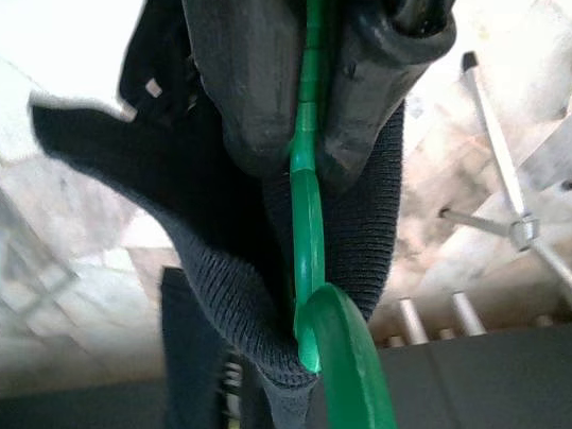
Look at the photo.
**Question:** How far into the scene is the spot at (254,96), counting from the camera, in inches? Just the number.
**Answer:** 2.5

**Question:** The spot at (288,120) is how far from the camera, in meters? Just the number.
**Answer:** 0.070

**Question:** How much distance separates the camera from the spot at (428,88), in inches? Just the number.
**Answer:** 34.6

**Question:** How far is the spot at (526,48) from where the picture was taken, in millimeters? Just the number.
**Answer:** 844

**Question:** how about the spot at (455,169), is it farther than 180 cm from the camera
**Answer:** No

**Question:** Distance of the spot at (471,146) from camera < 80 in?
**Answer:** Yes

